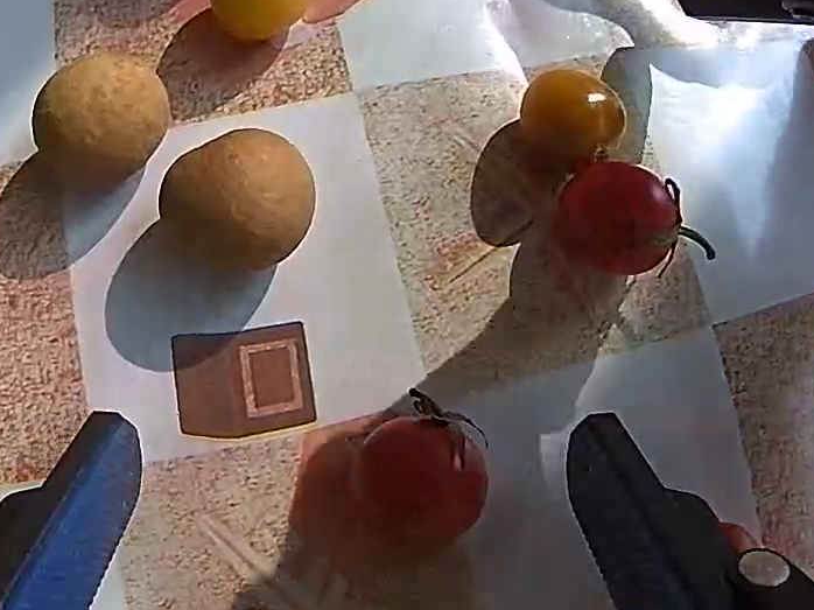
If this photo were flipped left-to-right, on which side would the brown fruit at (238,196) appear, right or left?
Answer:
right
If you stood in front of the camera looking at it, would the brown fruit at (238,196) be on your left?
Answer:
no
